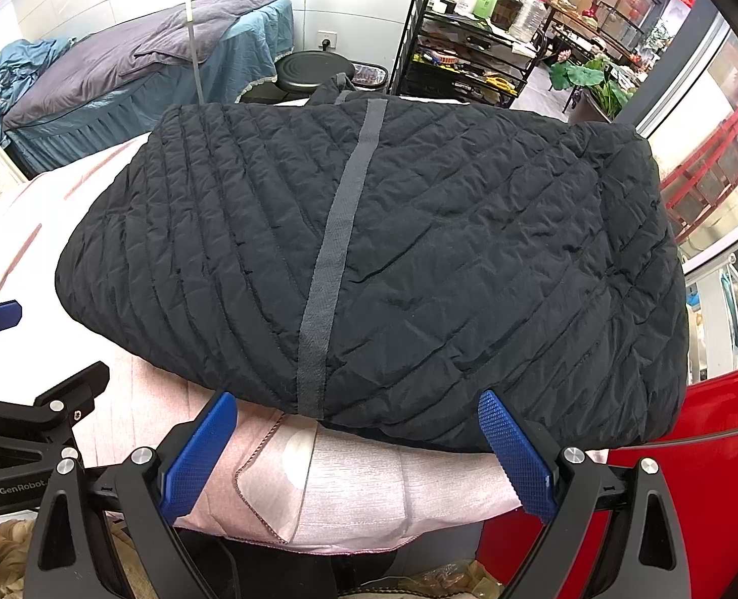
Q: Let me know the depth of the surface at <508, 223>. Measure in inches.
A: Somewhere near 6.5 in.
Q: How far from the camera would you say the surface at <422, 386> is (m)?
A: Somewhere near 0.147 m.
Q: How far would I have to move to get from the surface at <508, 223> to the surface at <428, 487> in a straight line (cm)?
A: Somewhere around 27.4 cm.
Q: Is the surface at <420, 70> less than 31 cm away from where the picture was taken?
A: No
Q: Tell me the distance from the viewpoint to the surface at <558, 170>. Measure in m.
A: 0.171 m.
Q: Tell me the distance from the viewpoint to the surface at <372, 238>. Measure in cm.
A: It's roughly 16.1 cm from the lens.
